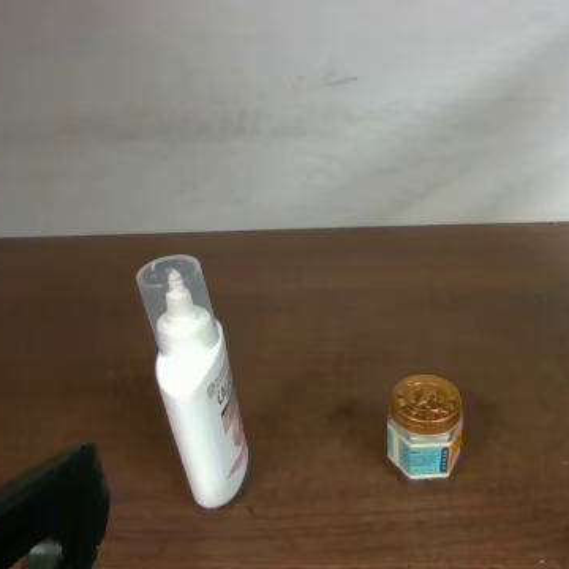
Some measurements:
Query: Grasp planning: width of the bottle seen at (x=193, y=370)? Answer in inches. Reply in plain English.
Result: About 1.3 inches across.
